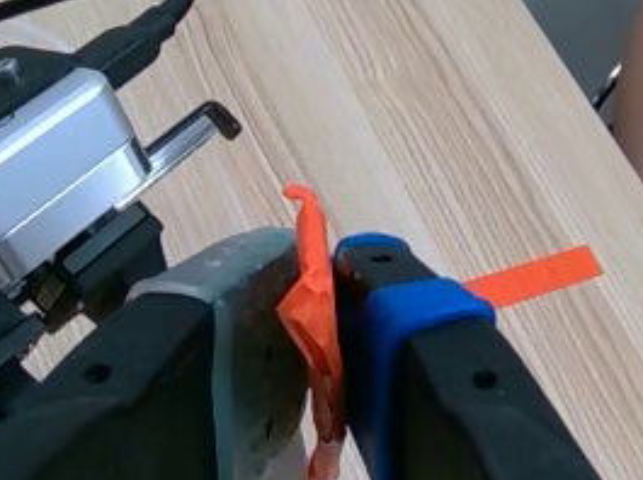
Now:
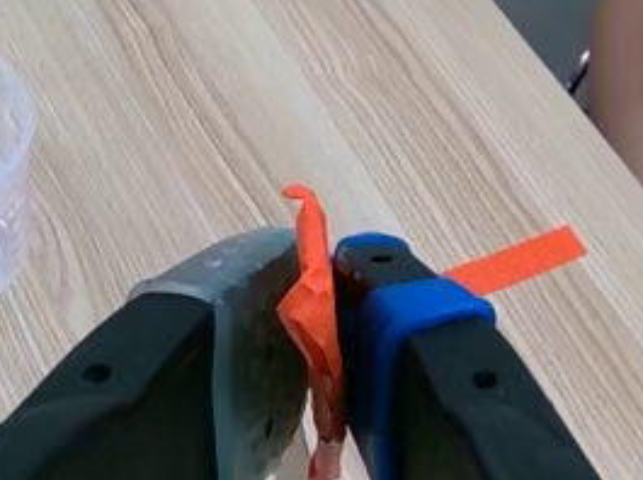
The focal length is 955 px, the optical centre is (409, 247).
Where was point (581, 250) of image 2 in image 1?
[597, 271]
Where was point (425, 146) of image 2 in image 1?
[457, 155]
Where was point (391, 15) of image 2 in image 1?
[434, 23]
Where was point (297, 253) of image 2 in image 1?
on the gripper
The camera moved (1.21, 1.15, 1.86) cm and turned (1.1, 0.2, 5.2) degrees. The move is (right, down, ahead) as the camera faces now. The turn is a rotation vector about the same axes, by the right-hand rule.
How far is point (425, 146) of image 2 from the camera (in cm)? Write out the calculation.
Match in image 1: (457, 155)
Lens distortion: small
With the camera's turn undone = (457, 155) rotated by (-1.1, -0.2, -5.2) degrees = (446, 170)
Shift in y = 170 − 146 = 24 px
Pixels from centre = 170 − 247 = -77 px
Depth = (focal length × move down − pixels from centre × move ahead) / shift = (955 × 1.15 − (-77) × 1.86) / 24 = (1098.25 − (-143.22)) / 24 = 1241.47 / 24 = 51.7 cm
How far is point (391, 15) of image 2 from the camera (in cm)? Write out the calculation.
Match in image 1: (434, 23)
Lens distortion: small
With the camera's turn undone = (434, 23) rotated by (-1.1, -0.2, -5.2) degrees = (411, 41)
Shift in y = 41 − 15 = 26 px
Pixels from centre = 41 − 247 = -206 px
Depth = (focal length × move down − pixels from centre × move ahead) / shift = (955 × 1.15 − (-206) × 1.86) / 26 = (1098.25 − (-383.16)) / 26 = 1481.41 / 26 = 57.0 cm
